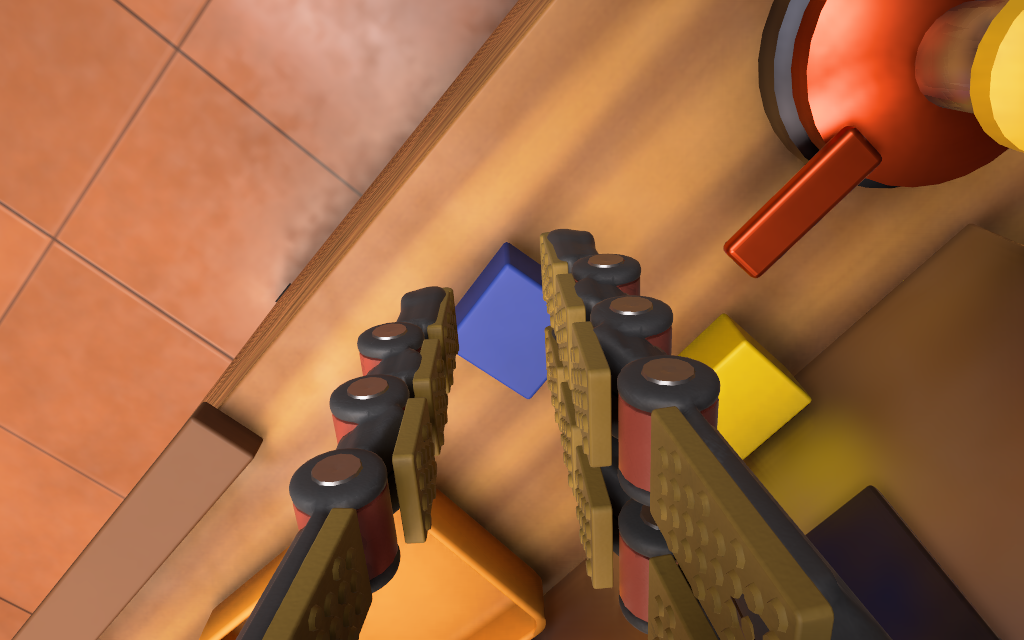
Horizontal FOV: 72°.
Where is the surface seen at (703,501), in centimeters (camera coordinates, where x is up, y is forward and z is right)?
(-2.1, 8.0, 2.2)

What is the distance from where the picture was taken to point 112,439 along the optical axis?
4.402 ft

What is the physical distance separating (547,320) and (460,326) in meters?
0.038

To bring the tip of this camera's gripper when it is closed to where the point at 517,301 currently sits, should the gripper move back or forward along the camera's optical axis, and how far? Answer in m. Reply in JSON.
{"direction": "forward", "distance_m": 0.131}

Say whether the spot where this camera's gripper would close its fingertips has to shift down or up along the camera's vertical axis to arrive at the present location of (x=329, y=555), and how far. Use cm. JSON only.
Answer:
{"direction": "down", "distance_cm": 2.5}

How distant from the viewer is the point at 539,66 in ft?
0.965

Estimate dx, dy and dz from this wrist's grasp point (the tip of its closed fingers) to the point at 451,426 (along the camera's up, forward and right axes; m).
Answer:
(-0.049, 0.194, -0.029)

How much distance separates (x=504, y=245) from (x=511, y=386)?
0.064 metres

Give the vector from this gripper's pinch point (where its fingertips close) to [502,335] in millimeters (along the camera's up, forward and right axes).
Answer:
(0, 137, -1)

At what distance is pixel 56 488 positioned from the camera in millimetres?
1383

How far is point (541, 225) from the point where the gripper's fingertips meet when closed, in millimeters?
161

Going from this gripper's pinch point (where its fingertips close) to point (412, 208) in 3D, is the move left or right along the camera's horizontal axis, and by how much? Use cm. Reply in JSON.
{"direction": "left", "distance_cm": 4.2}

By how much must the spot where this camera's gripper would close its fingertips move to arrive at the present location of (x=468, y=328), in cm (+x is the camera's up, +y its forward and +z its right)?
(0.3, 13.5, -1.6)

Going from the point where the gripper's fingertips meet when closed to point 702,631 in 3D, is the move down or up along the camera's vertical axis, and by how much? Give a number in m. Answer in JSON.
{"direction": "down", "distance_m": 0.035}

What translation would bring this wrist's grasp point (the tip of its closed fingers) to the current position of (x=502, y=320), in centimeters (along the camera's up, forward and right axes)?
(0.6, 13.4, -0.1)

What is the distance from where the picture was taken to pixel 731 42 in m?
0.293

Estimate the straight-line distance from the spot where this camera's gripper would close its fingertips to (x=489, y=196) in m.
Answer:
0.160

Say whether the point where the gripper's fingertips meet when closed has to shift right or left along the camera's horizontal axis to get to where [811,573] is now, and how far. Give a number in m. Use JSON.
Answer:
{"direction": "right", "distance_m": 0.031}

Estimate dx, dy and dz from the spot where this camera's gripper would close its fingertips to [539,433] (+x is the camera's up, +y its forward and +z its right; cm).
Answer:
(-5.3, 19.7, 1.7)

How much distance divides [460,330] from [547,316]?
38mm
